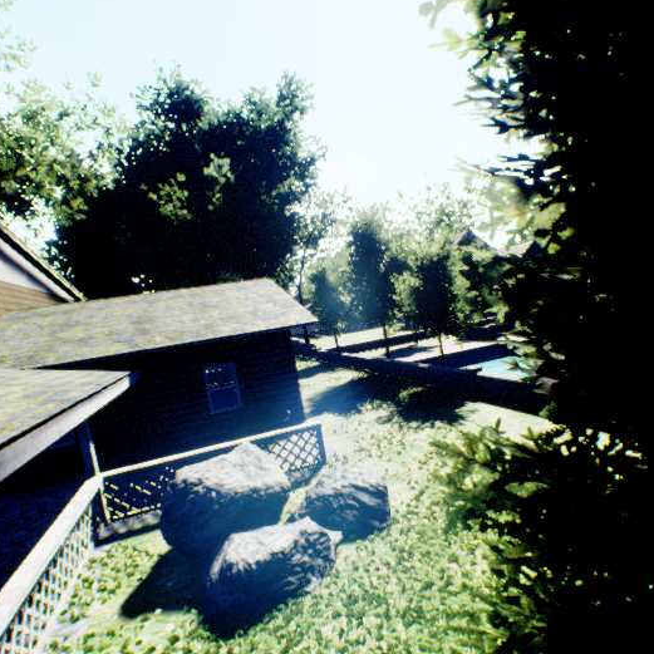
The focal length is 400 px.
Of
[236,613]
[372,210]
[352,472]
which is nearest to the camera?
[236,613]

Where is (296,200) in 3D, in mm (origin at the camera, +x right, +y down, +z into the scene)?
(-4019, -17169, 56457)

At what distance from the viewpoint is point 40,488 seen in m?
11.5

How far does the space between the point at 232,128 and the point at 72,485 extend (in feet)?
167

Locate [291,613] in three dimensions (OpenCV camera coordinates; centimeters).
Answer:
(-44, 363, 486)

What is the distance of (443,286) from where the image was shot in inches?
674

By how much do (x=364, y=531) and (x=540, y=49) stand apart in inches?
266

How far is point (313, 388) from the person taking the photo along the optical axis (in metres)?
20.5

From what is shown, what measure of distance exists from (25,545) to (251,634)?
6272 millimetres

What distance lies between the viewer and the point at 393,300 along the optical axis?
21.9m

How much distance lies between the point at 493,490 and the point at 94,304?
1770 cm

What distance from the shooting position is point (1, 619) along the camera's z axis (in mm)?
4044

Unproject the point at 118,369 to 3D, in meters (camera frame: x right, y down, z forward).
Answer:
(-5.73, 1.21, 11.18)

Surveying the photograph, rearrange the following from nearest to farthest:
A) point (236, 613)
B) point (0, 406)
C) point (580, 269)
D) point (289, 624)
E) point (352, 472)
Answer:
point (580, 269), point (289, 624), point (236, 613), point (0, 406), point (352, 472)

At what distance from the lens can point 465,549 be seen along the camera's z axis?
5.57 metres

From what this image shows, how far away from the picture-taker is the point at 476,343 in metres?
27.7

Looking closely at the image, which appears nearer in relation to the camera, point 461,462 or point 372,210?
point 461,462

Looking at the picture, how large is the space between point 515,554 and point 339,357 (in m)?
25.1

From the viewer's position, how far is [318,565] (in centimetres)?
552

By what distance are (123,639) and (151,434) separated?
8425mm

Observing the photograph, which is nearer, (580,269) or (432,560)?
(580,269)

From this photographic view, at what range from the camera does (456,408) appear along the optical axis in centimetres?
1273

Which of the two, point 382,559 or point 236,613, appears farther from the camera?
point 382,559
